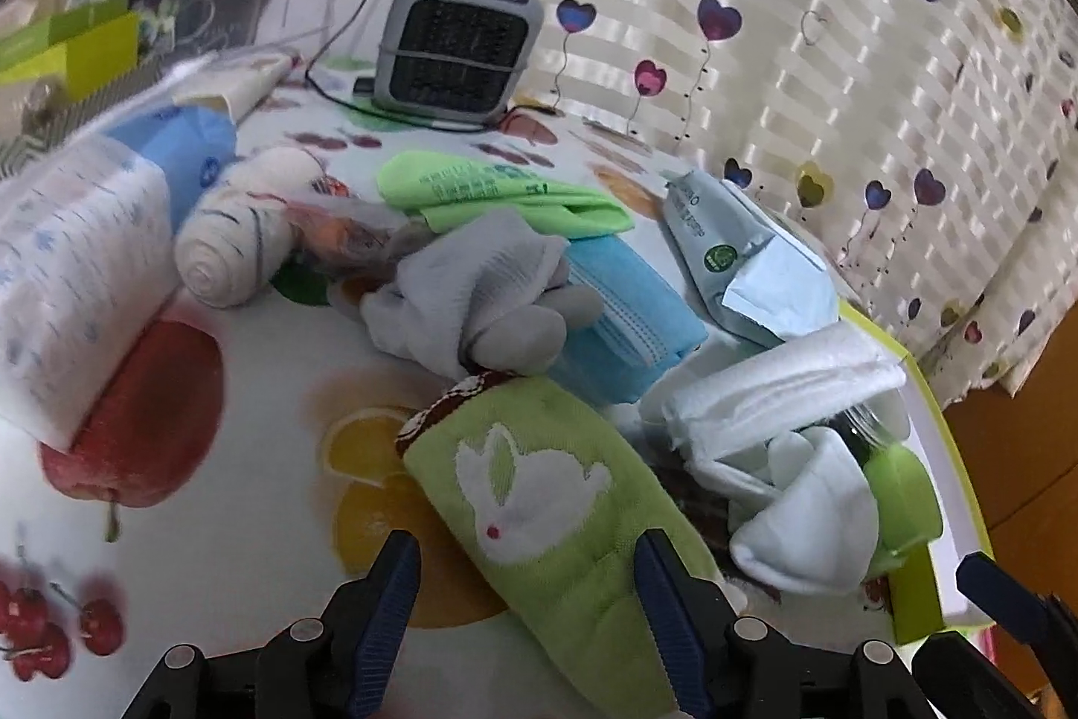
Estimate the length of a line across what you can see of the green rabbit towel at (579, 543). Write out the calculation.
Physical size ≈ 5.5 cm
Endpoints: (505, 603), (657, 482)
Apparent size = √((657 - 505)² + (603 - 482)²) = 194 px
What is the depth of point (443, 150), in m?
0.286
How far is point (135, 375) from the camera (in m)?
0.123
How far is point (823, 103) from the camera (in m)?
0.422
